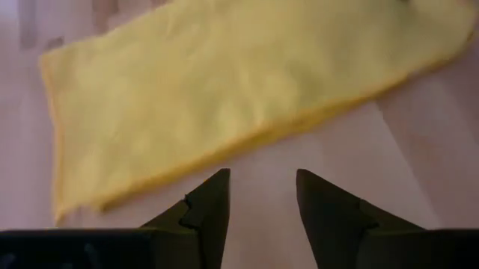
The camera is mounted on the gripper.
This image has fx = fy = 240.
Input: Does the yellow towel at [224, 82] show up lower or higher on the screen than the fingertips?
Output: Higher
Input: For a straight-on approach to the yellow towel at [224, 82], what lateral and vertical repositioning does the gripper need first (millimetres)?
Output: Left 24 mm; up 31 mm
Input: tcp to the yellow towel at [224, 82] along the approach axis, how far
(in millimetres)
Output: 90 mm
